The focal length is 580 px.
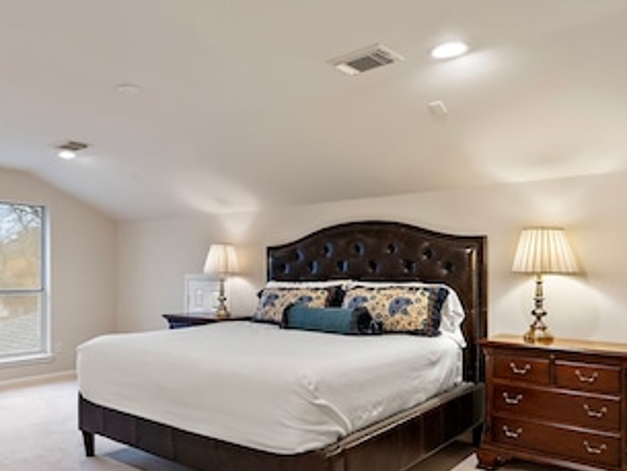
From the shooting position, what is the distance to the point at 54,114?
12.8 ft

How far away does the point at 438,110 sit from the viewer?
3.66 meters

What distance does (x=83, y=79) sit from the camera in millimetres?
3278

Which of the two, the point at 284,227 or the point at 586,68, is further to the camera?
the point at 284,227

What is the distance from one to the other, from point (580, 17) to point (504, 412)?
2.16 m

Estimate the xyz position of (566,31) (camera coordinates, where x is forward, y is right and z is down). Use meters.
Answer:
(2.88, 1.10, -0.90)

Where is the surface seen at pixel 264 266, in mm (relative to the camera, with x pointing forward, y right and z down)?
(5567, -504, 310)

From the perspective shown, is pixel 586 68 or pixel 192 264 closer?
pixel 586 68

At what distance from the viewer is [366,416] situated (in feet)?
9.38

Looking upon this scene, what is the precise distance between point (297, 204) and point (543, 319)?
2.26m

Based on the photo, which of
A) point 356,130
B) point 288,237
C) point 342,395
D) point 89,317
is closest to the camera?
point 342,395

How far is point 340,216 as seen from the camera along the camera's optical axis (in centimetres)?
507

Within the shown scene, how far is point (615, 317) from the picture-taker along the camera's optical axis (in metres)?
3.83

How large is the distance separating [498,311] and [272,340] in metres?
1.65

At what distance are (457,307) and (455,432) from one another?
90 cm

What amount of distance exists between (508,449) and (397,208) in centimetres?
195

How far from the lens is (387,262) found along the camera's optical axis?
4704 mm

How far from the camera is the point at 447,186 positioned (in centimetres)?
448

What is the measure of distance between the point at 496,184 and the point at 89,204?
4.41 m

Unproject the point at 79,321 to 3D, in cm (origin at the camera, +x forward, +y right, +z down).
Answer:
(635, -273, 101)

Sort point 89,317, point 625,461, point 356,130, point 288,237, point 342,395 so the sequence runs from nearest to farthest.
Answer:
point 342,395, point 625,461, point 356,130, point 288,237, point 89,317

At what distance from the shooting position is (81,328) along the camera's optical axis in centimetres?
637

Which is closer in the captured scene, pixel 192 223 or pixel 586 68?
pixel 586 68
